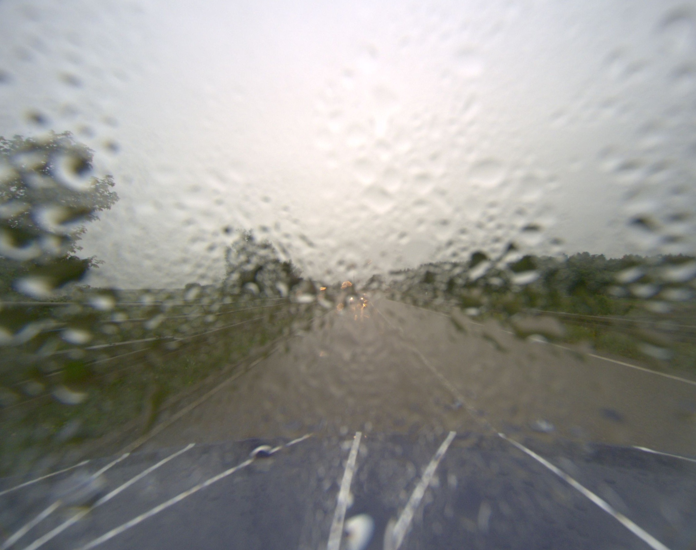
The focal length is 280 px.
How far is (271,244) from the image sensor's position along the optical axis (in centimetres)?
2687

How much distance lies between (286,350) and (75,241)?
7514mm

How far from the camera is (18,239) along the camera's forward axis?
8.50 meters

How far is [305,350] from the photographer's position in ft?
26.2

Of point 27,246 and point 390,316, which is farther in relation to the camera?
point 390,316

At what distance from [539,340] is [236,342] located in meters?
9.29

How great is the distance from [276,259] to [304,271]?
9736mm

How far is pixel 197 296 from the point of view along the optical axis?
1273 centimetres

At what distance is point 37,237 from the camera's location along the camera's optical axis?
8.63 m

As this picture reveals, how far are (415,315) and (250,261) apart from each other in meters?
15.6

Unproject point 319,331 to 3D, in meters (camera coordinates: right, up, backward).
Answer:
(-1.20, -2.39, -11.74)

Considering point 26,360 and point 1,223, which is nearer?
point 26,360

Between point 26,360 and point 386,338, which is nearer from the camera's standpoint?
point 26,360

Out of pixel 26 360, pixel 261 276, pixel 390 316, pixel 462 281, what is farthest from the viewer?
pixel 462 281

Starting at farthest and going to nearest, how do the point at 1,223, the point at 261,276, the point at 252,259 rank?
1. the point at 252,259
2. the point at 261,276
3. the point at 1,223

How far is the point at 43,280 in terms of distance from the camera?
28.6 ft

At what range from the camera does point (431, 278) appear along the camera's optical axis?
149 ft

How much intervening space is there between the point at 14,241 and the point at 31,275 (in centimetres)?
124

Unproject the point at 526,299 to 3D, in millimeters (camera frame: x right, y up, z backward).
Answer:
(12906, -1792, -19532)

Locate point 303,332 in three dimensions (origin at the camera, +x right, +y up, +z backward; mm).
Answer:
(-1817, -2405, -11630)

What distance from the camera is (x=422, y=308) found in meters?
23.9

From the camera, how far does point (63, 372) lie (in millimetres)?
3393

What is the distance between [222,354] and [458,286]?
26661 millimetres
